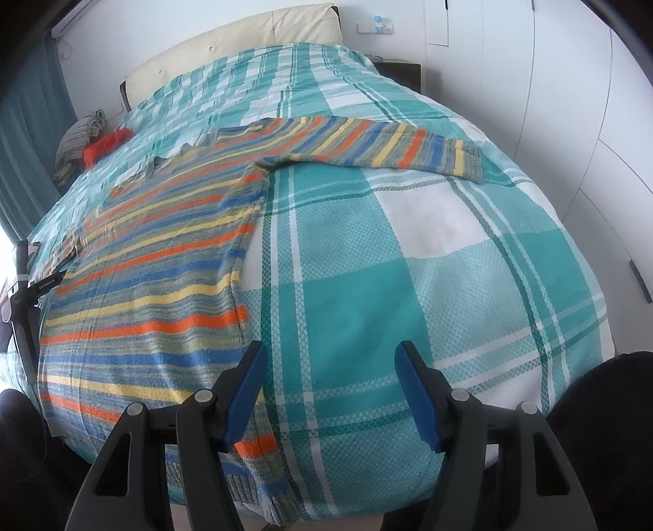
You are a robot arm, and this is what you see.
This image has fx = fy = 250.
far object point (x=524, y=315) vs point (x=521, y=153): Point (x=521, y=153).
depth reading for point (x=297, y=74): 82.6 cm.
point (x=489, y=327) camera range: 12.8 cm.
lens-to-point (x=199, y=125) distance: 44.6 cm.
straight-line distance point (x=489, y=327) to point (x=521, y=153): 111.1 cm.
